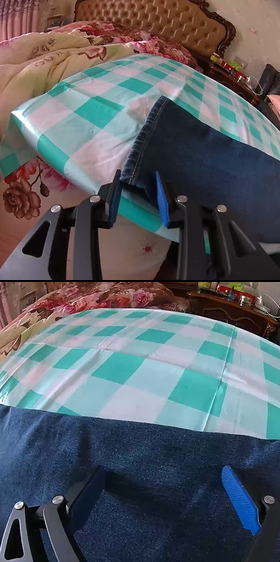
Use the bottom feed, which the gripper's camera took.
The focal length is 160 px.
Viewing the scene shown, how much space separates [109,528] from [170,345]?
0.249 metres

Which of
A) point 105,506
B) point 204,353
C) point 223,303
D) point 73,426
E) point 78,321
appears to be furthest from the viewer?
point 223,303

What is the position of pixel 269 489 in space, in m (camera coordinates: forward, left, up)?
(0.079, -0.096, -0.052)

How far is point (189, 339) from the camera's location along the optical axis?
0.771 feet

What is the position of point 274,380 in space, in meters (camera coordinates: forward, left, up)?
(0.165, -0.202, 0.067)

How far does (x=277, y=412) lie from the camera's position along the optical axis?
0.133 meters

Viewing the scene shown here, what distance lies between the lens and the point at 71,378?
8.02 inches

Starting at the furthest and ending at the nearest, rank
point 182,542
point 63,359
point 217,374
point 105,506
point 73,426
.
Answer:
1. point 63,359
2. point 217,374
3. point 73,426
4. point 105,506
5. point 182,542

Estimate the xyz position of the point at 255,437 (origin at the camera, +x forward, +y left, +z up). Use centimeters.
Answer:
(10.6, -9.8, -1.3)

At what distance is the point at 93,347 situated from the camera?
0.820 ft

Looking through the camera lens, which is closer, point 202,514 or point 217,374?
point 202,514

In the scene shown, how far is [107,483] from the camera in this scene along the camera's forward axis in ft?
0.349

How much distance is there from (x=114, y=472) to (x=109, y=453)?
0.015 m

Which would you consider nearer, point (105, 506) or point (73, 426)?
point (105, 506)

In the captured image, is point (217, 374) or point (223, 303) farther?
point (223, 303)

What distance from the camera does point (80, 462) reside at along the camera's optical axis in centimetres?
11.7

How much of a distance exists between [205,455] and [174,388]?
0.295ft

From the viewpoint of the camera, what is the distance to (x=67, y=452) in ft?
0.401

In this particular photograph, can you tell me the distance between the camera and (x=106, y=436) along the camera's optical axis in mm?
125

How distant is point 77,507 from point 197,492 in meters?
0.078

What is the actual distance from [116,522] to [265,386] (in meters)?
0.234

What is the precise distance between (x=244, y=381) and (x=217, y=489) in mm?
152

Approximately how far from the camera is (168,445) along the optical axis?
4.49 inches
